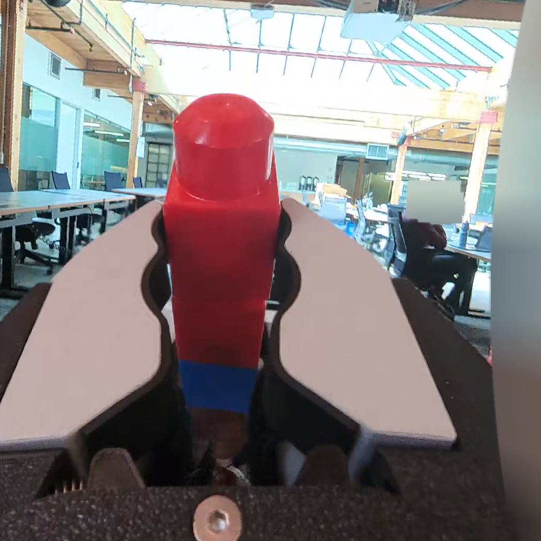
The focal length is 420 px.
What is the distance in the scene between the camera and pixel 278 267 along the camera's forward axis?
109 millimetres

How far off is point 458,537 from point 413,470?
0.010 metres

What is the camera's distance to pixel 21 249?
3727mm

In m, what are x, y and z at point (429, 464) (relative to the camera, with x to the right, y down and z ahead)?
(0.022, 0.027, 0.066)

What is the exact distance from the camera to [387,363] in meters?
0.079

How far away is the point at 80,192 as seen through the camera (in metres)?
4.605

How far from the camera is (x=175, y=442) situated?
0.143m

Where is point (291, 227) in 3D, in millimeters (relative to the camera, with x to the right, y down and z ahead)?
(5, -12, 112)

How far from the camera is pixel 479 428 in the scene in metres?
0.071

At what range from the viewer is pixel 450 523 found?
5.9cm

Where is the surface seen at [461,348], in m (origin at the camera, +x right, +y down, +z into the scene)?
(0.034, 0.013, 0.083)

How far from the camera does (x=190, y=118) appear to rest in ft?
0.325

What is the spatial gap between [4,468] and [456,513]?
6.2 cm

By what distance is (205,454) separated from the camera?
15.6 centimetres
